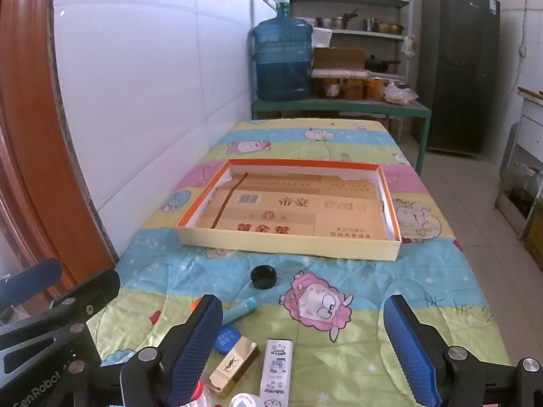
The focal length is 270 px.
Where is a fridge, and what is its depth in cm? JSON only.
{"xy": [460, 67], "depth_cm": 158.1}
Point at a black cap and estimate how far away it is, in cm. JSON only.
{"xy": [264, 276], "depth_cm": 30.8}
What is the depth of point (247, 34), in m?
0.919
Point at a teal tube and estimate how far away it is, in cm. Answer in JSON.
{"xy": [240, 309], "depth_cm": 26.1}
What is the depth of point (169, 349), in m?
0.075
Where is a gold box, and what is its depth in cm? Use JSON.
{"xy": [234, 364], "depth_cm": 21.3}
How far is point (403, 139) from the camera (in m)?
2.265
